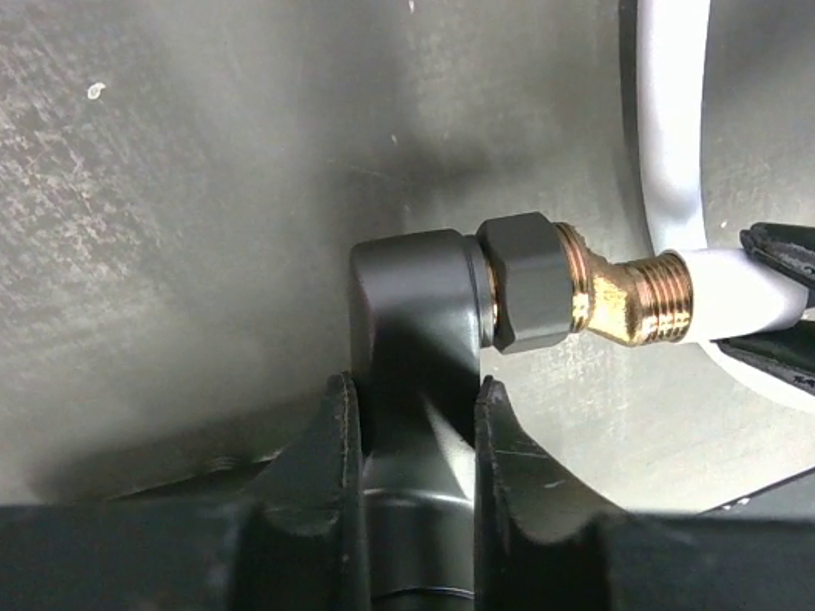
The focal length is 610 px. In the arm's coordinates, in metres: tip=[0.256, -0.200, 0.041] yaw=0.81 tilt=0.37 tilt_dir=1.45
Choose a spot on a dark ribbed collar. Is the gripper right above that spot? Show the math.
Dark ribbed collar: pixel (527, 278)
Spot straight below the gripper: (430, 394)
Offset right in the picture ≈ 0.017 m
Offset up in the picture ≈ 0.038 m
Picture right, in the arm's axes = (cos(yaw), sin(yaw)) = (cos(0.81), sin(0.81)) = (0.689, 0.724)
Picture up, in the arm's axes = (-sin(yaw), cos(yaw)) = (-0.724, 0.689)
Move = offset right × picture right + offset up × picture up = 0.017 × (0.689, 0.724) + 0.038 × (-0.724, 0.689) = (-0.016, 0.038) m
Target = tip + move = (0.256, -0.200) + (-0.016, 0.038) = (0.240, -0.162) m
Distance to move = √((-0.016)² + 0.038²) = 0.041 m
Lined up (within 0.02 m)? 0.041 ≥ 0.02, so no
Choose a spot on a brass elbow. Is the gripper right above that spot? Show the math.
Brass elbow: pixel (625, 295)
Spot straight below the gripper: (430, 394)
Offset right in the picture ≈ 0.042 m
Offset up in the picture ≈ 0.029 m
Picture right, in the arm's axes = (cos(yaw), sin(yaw)) = (cos(0.81), sin(0.81)) = (0.689, 0.724)
Picture up, in the arm's axes = (-sin(yaw), cos(yaw)) = (-0.724, 0.689)
Move = offset right × picture right + offset up × picture up = 0.042 × (0.689, 0.724) + 0.029 × (-0.724, 0.689) = (0.008, 0.050) m
Target = tip + move = (0.256, -0.200) + (0.008, 0.050) = (0.264, -0.150) m
Distance to move = √(0.008² + 0.050²) = 0.051 m
Lined up (within 0.02 m)? 0.051 ≥ 0.02, so no
